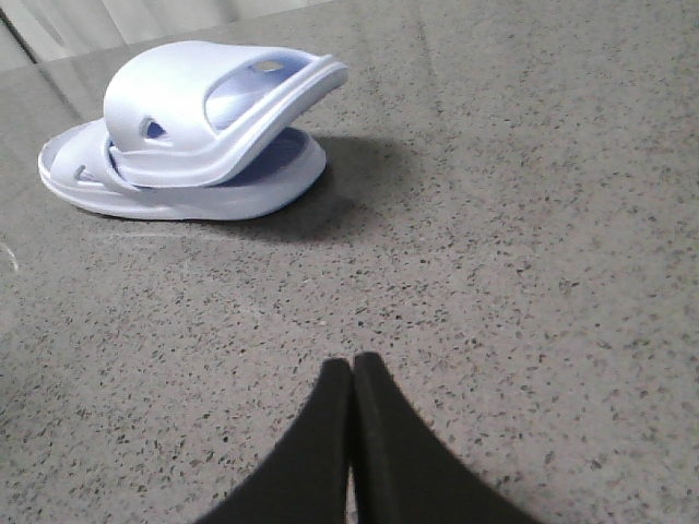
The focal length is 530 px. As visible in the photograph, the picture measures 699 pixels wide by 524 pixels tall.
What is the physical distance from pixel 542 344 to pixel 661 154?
4.75 inches

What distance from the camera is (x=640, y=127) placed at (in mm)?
271

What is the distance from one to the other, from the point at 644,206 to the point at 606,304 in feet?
0.187

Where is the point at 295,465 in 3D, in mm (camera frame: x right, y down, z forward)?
(-8, 30, 74)

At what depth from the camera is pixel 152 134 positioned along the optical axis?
28.8 centimetres

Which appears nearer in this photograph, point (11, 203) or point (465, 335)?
point (465, 335)

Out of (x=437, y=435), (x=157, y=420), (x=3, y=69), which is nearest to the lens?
(x=437, y=435)

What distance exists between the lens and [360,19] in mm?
528

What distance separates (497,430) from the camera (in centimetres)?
18.1

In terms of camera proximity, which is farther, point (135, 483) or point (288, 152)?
point (288, 152)

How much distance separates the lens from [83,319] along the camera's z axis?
0.309 meters

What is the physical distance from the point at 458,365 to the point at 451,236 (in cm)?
7.4

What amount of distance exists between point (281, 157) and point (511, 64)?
0.558 feet

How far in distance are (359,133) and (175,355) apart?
18.8 centimetres

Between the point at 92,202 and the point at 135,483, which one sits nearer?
the point at 135,483

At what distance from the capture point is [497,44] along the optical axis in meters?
0.390

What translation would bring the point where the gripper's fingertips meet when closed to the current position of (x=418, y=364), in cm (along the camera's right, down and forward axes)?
(2.5, 1.3, 9.3)

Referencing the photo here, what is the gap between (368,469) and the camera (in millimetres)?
79

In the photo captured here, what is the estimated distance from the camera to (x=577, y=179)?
0.258 metres

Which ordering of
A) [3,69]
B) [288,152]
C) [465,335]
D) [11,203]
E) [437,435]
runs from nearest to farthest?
[437,435], [465,335], [288,152], [11,203], [3,69]

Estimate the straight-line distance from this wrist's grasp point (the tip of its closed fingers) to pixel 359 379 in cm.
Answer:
1.8

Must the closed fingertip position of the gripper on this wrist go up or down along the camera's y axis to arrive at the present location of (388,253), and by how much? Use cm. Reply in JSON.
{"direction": "up", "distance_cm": 3.0}

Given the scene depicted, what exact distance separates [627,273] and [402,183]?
131 mm

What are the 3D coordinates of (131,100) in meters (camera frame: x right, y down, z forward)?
(-0.113, -0.077, 0.275)

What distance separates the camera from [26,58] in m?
0.900

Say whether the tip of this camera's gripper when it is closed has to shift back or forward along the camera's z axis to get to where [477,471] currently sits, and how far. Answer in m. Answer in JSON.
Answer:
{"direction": "forward", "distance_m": 0.057}

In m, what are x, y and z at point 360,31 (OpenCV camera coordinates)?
(0.007, -0.205, 0.502)
